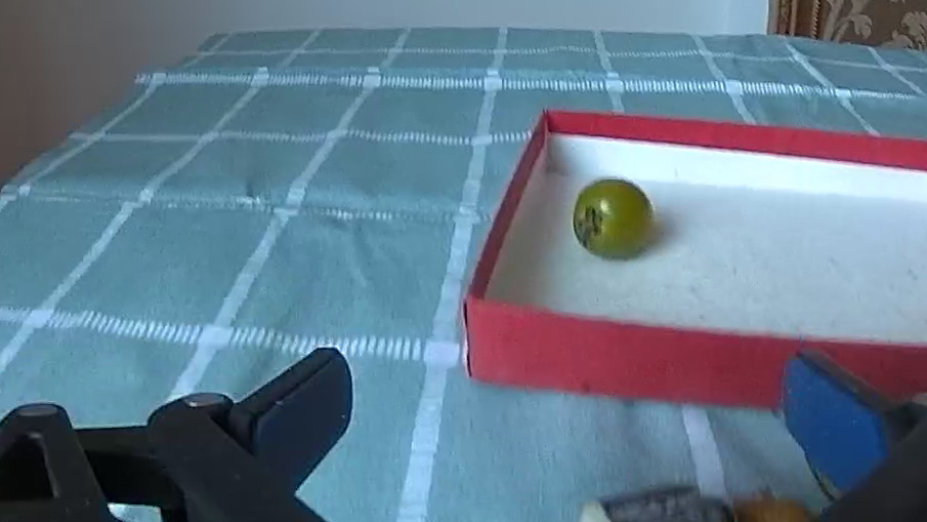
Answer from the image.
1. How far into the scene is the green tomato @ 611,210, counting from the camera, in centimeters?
31.7
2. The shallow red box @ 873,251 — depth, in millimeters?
347
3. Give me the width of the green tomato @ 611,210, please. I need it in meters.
0.034
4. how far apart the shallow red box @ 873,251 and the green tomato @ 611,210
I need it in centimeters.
13.5
